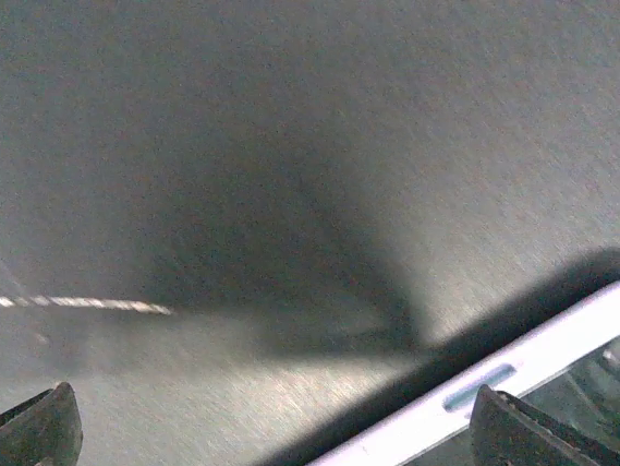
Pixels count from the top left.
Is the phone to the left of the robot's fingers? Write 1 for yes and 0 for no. 0
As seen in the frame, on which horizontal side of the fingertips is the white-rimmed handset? Right.
